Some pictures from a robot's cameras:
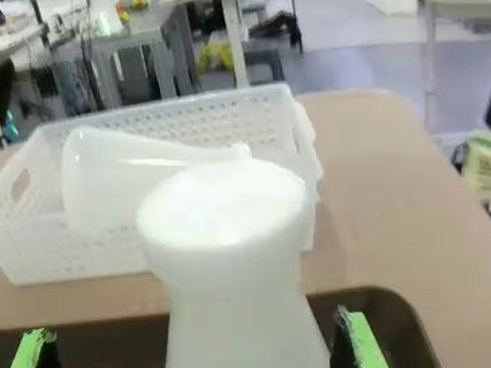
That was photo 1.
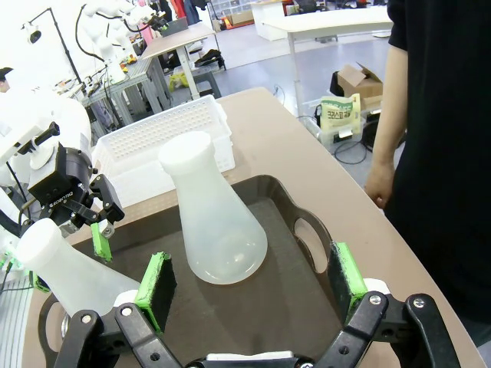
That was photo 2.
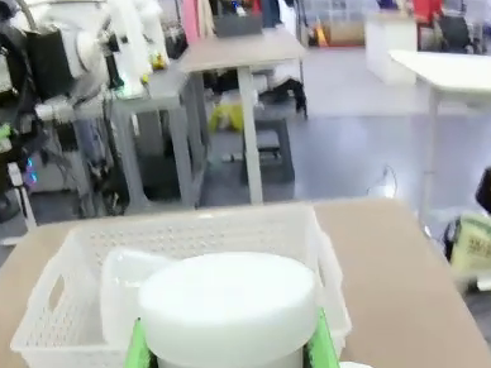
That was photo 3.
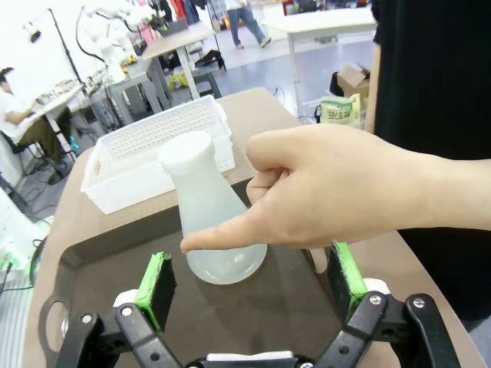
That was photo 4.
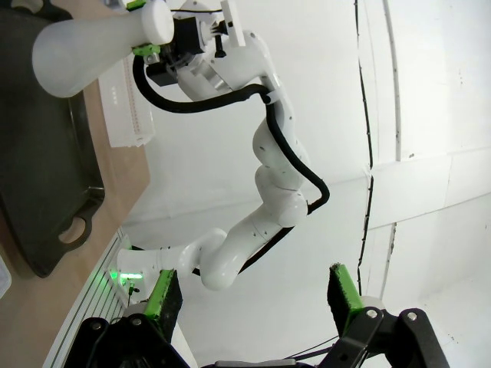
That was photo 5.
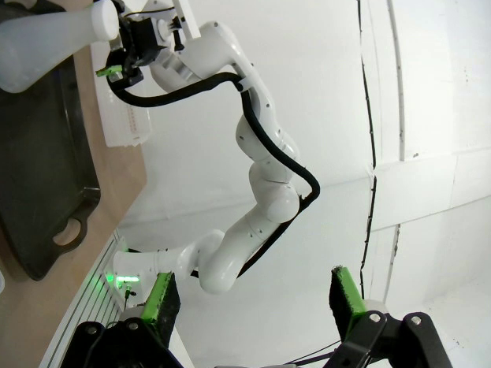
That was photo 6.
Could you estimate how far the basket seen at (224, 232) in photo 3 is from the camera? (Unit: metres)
0.5m
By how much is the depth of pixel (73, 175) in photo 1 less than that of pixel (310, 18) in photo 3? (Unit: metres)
5.8m
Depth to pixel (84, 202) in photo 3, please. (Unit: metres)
2.4m
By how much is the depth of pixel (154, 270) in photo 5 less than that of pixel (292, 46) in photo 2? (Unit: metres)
0.7m
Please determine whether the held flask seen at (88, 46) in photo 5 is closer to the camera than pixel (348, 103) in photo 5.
yes
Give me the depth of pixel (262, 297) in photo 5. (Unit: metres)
1.8m
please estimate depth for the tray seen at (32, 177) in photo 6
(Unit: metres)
0.3m
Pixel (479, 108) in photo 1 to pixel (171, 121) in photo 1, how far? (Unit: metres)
2.7m
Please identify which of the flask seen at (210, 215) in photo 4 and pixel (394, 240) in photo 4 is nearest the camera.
the flask seen at (210, 215) in photo 4
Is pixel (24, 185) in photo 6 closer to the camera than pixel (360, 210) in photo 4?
no
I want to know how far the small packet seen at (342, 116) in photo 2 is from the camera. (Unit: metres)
1.8m
